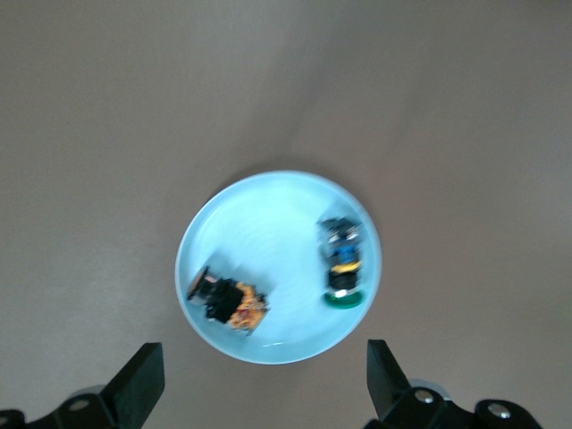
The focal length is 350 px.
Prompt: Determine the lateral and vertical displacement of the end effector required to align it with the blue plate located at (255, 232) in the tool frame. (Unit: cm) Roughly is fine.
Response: It's 2 cm to the left and 4 cm up in the gripper's frame.

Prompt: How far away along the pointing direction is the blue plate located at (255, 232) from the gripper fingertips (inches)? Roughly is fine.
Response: 6 in more.

